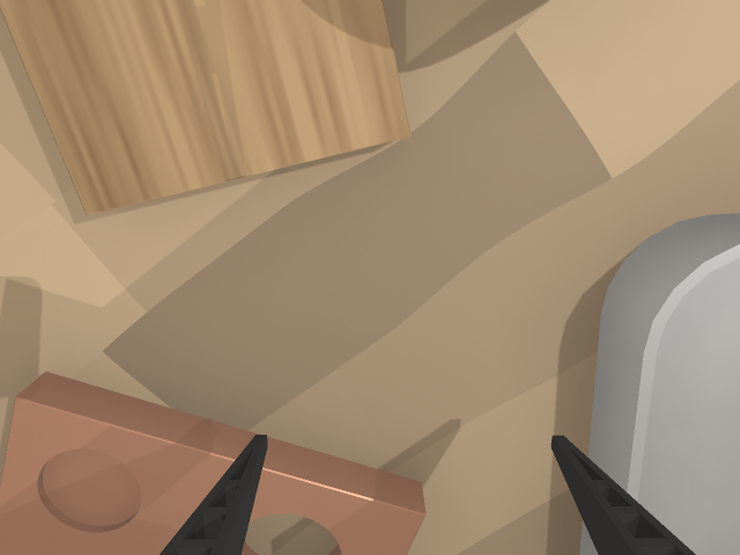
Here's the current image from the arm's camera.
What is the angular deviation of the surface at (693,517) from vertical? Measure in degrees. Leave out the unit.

90

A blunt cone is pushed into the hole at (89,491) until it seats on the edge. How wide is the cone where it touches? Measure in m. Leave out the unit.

0.036

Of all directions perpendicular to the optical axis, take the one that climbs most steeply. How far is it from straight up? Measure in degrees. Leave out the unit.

72

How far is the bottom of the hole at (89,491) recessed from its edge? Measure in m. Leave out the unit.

0.003

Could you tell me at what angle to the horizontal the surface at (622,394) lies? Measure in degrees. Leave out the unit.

90

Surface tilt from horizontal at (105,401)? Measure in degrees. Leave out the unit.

90

